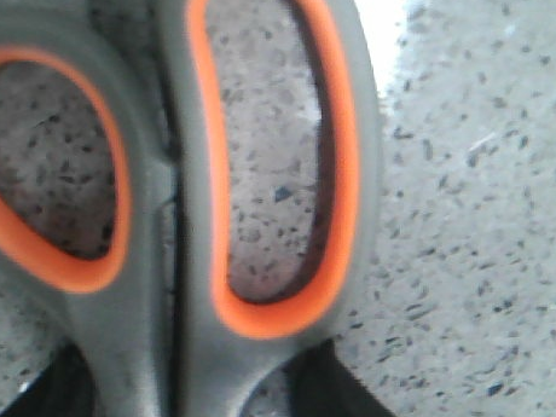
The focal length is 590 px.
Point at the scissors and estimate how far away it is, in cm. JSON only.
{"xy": [172, 401], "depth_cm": 11.8}
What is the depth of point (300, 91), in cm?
10.5
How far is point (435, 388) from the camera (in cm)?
12.4
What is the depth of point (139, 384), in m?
0.115
